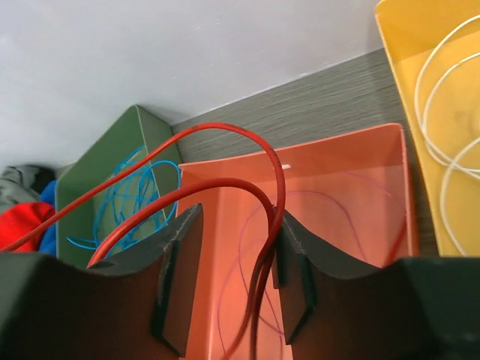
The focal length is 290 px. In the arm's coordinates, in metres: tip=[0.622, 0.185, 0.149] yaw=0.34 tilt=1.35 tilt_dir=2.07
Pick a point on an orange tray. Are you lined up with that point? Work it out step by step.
Orange tray: at (349, 189)
Going straight down, the gripper lands at: (320, 251)
Offset right in the picture ≈ 0.030 m
Offset up in the picture ≈ 0.047 m
Picture right, in the arm's axes = (cos(yaw), sin(yaw)) = (cos(0.34), sin(0.34)) = (0.943, 0.333)
Picture up, in the arm's axes = (-sin(yaw), cos(yaw)) = (-0.333, 0.943)
Move = offset right · picture right + offset up · picture up = 0.030 · (0.943, 0.333) + 0.047 · (-0.333, 0.943) = (0.013, 0.054) m
Target = tip + move = (0.622, 0.185) + (0.013, 0.054) = (0.635, 0.239) m
Distance to move = √(0.013² + 0.054²) = 0.056 m
Lined up (within 0.02 m)? 0.056 ≥ 0.02, so no
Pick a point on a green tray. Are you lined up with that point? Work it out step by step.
Green tray: at (109, 149)
Going straight down, the gripper lands at: (320, 251)
Offset right in the picture ≈ -0.262 m
Offset up in the picture ≈ 0.156 m
Picture right, in the arm's axes = (cos(yaw), sin(yaw)) = (cos(0.34), sin(0.34)) = (0.943, 0.333)
Picture up, in the arm's axes = (-sin(yaw), cos(yaw)) = (-0.333, 0.943)
Move = offset right · picture right + offset up · picture up = -0.262 · (0.943, 0.333) + 0.156 · (-0.333, 0.943) = (-0.299, 0.060) m
Target = tip + move = (0.622, 0.185) + (-0.299, 0.060) = (0.323, 0.245) m
Distance to move = √((-0.299)² + 0.060²) = 0.305 m
Lined up (within 0.02 m)? 0.305 ≥ 0.02, so no
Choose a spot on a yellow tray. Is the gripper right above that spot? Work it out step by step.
Yellow tray: at (414, 25)
Going straight down, the gripper lands at: (320, 251)
Offset right in the picture ≈ 0.104 m
Offset up in the picture ≈ 0.145 m
Picture right, in the arm's axes = (cos(yaw), sin(yaw)) = (cos(0.34), sin(0.34)) = (0.943, 0.333)
Picture up, in the arm's axes = (-sin(yaw), cos(yaw)) = (-0.333, 0.943)
Move = offset right · picture right + offset up · picture up = 0.104 · (0.943, 0.333) + 0.145 · (-0.333, 0.943) = (0.050, 0.171) m
Target = tip + move = (0.622, 0.185) + (0.050, 0.171) = (0.672, 0.356) m
Distance to move = √(0.050² + 0.171²) = 0.178 m
Lined up (within 0.02 m)? 0.178 ≥ 0.02, so no
